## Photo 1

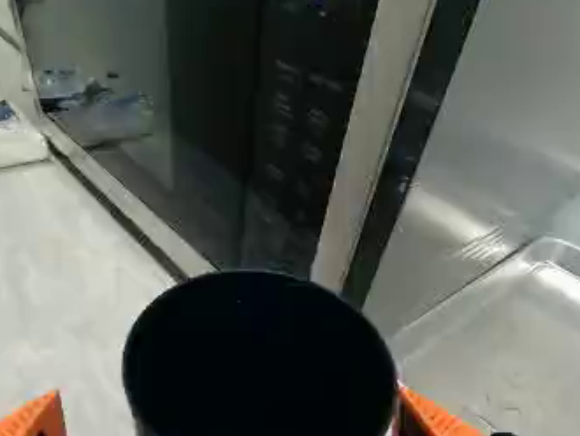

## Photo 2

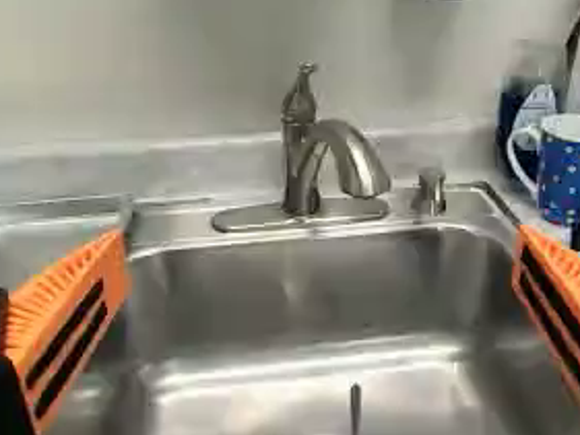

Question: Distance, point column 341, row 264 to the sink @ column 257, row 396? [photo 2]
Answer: Approximately 218 mm.

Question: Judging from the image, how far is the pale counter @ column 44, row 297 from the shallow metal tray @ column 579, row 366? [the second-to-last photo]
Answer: I'd say 481 mm.

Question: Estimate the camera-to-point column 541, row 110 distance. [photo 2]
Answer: Its depth is about 682 mm.

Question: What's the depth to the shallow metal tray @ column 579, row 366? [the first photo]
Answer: 384 mm or so.

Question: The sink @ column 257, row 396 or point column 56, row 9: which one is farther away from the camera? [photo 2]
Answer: The sink @ column 257, row 396 is more distant.

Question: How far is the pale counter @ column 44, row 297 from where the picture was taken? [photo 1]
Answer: 356 mm from the camera.

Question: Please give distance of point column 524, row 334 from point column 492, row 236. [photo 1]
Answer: About 107 mm apart.

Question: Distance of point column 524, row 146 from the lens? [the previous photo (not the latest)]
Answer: It's about 309 mm away.

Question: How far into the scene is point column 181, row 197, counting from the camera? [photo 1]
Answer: It's roughly 334 mm from the lens.

